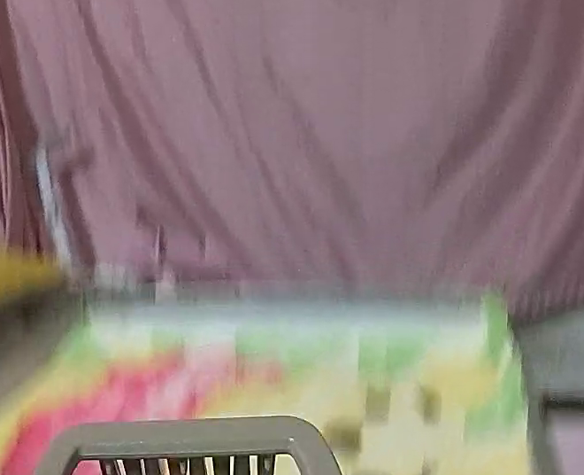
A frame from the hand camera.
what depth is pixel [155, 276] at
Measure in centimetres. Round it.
about 122 cm

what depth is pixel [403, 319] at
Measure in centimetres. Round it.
about 40 cm

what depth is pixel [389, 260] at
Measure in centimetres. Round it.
about 125 cm

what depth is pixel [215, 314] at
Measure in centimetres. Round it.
about 43 cm

